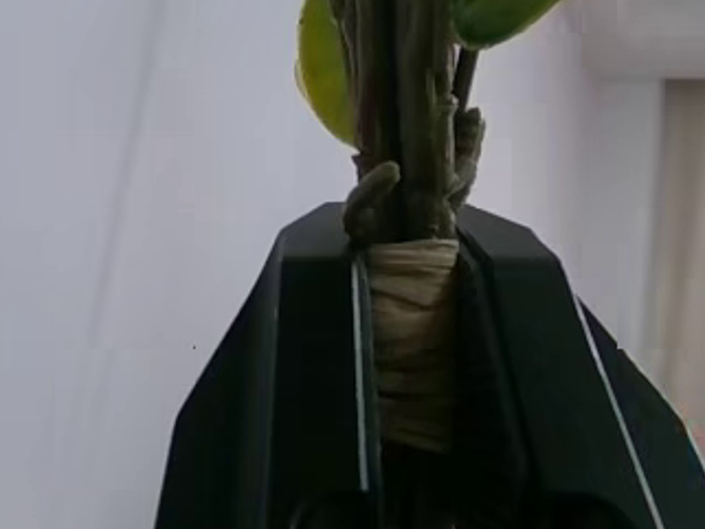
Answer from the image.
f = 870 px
Q: Tell me the distance from the viewpoint to point [387, 218].
A: I'd estimate 3.5 inches.
Q: Depth estimate for point [124, 119], please.
A: Estimated at 32.0 inches.
Q: Compute the norm of the vector from point [387, 218] to point [541, 435].
A: Estimated: 1.2 inches.
Q: Less than 1 inch between the lens and point [429, 176]? Write 1 for yes and 0 for no.
A: 0
